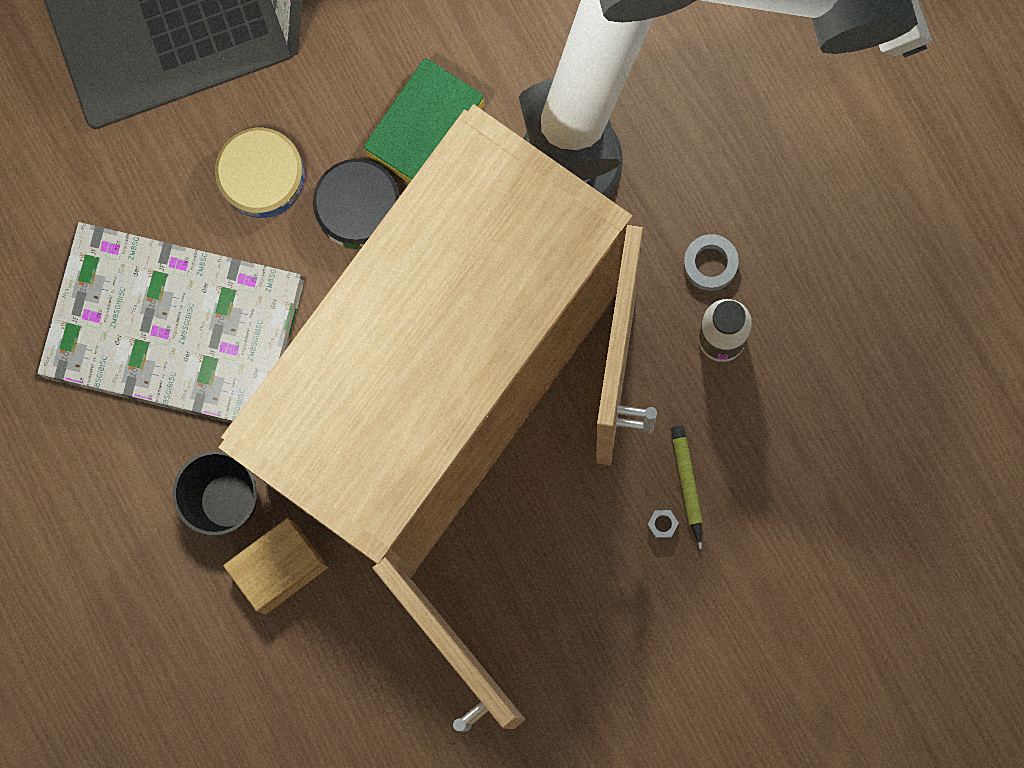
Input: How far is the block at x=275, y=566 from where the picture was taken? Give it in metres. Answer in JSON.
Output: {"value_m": 2.29}
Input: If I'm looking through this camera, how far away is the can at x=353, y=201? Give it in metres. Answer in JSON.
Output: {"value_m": 2.38}
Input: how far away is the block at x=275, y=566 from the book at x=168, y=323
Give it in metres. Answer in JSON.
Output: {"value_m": 0.26}
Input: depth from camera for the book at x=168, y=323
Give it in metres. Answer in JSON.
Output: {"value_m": 2.37}
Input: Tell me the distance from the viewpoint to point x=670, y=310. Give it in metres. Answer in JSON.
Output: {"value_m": 2.39}
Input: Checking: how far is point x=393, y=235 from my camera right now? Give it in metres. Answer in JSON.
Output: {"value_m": 2.09}
